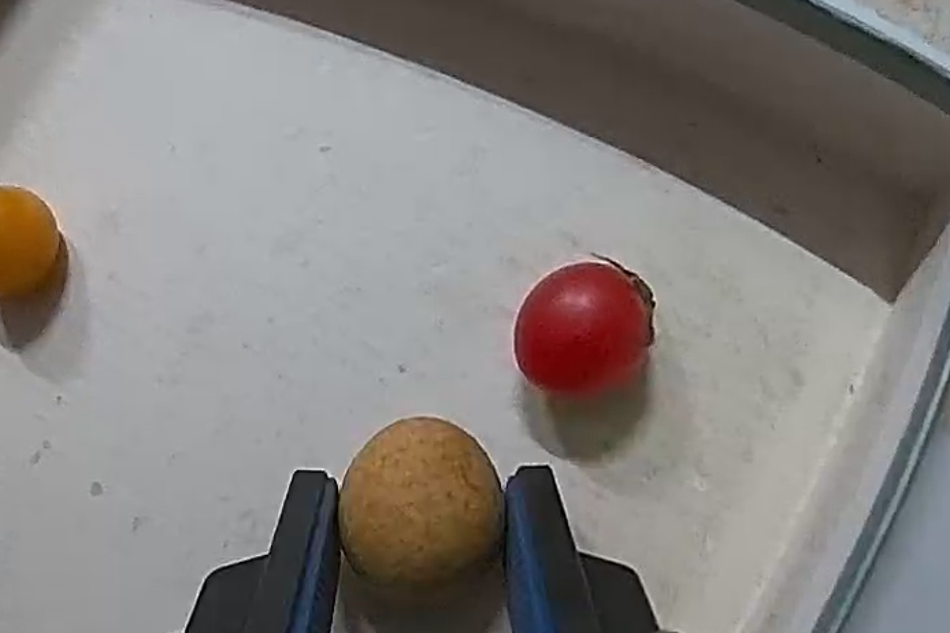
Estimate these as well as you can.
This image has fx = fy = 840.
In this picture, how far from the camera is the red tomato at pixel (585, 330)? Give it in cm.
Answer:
11.7
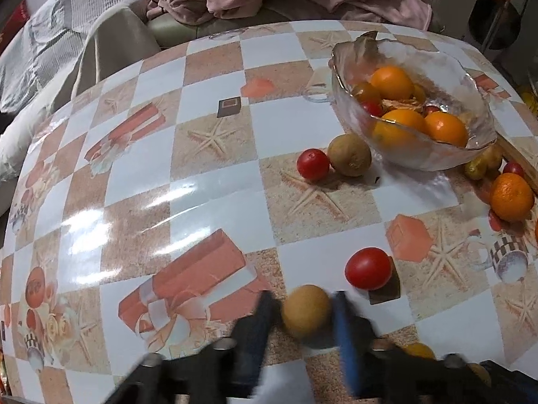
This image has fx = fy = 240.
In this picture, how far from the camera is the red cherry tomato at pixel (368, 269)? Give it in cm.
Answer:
11.6
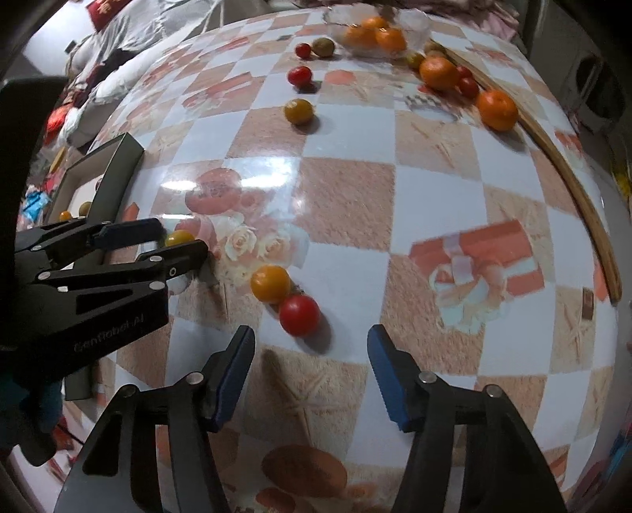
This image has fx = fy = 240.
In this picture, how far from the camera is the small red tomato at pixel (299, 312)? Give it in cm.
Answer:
11.6
